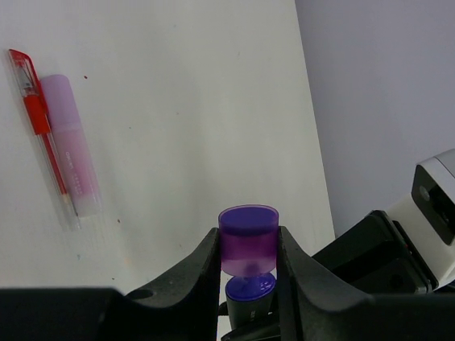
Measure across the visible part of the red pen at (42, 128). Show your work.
Real span ≈ 14.3 cm
Opposite edges: (18, 52), (74, 226)
Span in pixels = √((74 - 18)² + (226 - 52)²) = 183 px
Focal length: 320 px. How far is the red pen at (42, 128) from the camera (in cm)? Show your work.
Depth = focal length · real span / span in pixels = 320 · 14.3 / 183 = 25.0 cm
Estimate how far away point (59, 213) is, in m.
0.259
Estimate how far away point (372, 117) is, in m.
0.742
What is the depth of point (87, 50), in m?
0.294
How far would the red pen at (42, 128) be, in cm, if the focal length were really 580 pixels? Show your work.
Depth = focal length · real span / span in pixels = 580 · 14.3 / 183 = 45.3 cm
